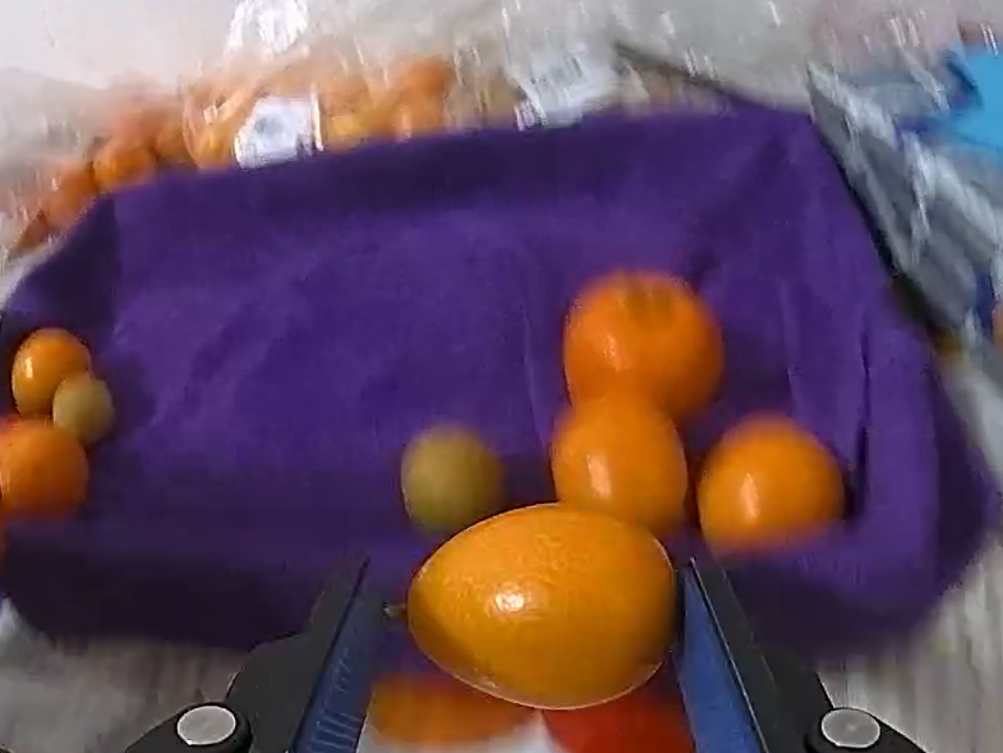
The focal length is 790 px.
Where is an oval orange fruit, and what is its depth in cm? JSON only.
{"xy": [543, 607], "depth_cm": 10.3}
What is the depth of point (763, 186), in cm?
26.9
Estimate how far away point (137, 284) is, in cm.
33.4
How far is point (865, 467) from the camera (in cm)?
17.0
